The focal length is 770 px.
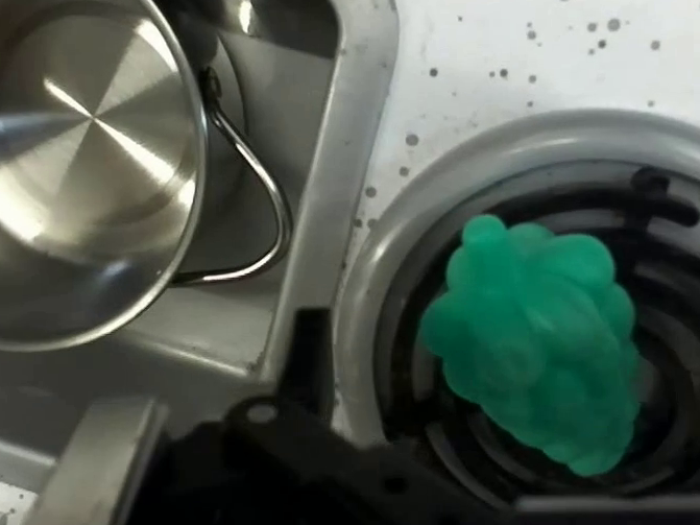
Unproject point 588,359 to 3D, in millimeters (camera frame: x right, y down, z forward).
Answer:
(48, 19, 151)

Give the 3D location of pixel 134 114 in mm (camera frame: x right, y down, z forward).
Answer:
(-77, -53, 279)

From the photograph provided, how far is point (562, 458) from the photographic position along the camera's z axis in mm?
172

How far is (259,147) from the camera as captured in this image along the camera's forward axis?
0.27m

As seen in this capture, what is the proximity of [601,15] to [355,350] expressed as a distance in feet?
0.35

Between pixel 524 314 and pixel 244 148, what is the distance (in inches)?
4.16

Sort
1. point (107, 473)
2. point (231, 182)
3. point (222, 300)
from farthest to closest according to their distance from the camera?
point (222, 300) → point (231, 182) → point (107, 473)

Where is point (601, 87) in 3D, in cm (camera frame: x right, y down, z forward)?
(6.2, -4.4, 18.5)

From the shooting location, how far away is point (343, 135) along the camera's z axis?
0.653ft

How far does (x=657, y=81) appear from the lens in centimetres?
18.2

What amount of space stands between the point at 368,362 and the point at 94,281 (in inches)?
4.42

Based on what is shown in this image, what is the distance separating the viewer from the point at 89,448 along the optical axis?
0.340 feet

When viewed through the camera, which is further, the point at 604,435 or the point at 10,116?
the point at 10,116

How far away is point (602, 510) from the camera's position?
0.09 m

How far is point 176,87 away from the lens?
27.3 cm

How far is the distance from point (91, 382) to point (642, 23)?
214 mm

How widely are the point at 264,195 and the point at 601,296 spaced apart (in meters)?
0.12

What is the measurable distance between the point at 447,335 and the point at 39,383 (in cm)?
17.4

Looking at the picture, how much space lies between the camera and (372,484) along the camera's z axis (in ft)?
0.30

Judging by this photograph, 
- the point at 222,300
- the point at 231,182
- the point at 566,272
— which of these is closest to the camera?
the point at 566,272

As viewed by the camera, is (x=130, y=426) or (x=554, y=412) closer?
(x=130, y=426)

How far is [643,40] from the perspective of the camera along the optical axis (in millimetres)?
180
